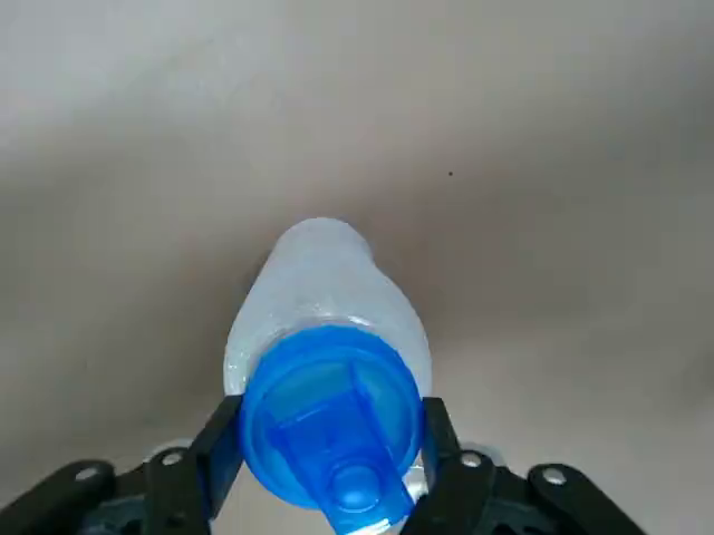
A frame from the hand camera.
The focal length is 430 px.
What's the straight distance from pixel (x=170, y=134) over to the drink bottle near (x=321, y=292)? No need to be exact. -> Roughly 275mm in a straight line.
